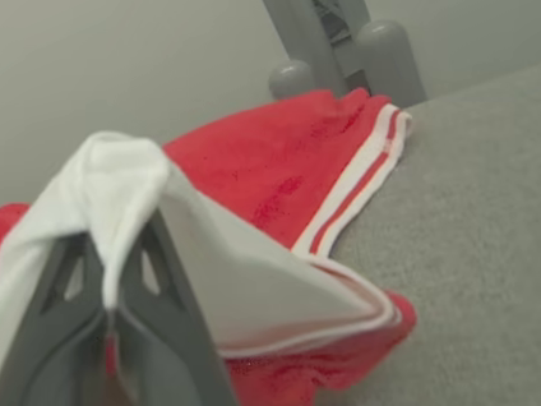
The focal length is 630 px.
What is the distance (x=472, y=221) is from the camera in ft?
0.796

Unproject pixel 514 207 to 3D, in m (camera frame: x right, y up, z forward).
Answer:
(0.080, -0.001, 0.242)

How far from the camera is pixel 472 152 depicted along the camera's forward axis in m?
0.270

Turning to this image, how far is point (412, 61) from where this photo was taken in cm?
56.0

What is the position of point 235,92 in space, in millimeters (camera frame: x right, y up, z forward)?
(-31, 96, 555)

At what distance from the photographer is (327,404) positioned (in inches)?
8.13

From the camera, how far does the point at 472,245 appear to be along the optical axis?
0.234 m

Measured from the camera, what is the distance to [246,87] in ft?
1.812

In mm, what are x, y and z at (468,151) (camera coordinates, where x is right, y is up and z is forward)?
(75, 21, 273)

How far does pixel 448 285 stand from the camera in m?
0.225

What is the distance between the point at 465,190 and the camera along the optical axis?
0.839 ft

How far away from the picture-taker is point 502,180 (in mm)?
254
